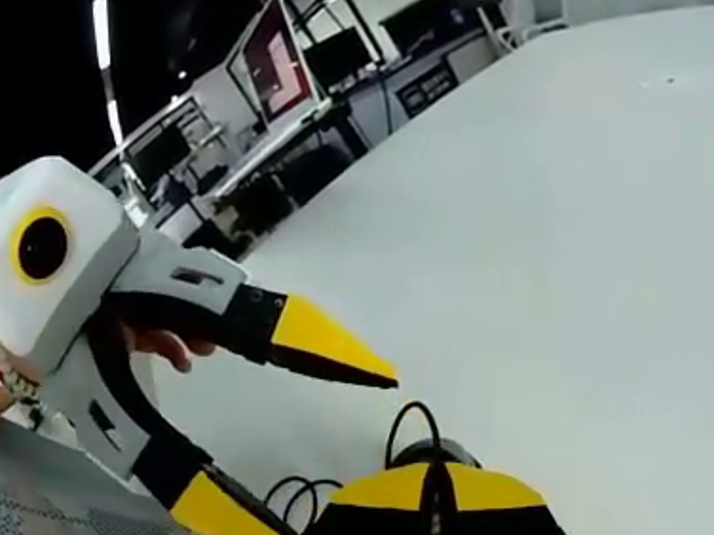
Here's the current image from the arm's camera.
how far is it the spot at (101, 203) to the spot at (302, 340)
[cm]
9.9 centimeters
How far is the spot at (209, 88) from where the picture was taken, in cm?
444.7 centimeters
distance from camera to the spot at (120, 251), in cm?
15.3 centimeters
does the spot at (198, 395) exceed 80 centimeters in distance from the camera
nope
